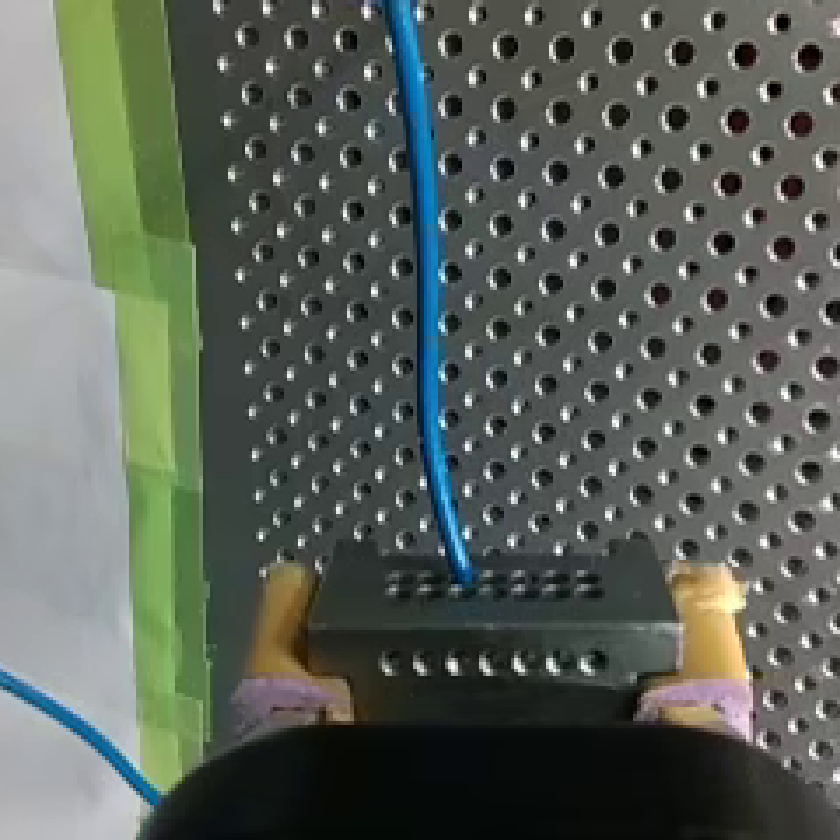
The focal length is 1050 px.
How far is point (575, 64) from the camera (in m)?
0.348
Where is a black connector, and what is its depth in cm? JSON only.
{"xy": [491, 635], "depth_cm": 10.7}
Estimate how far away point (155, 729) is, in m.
0.533
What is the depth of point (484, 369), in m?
0.399
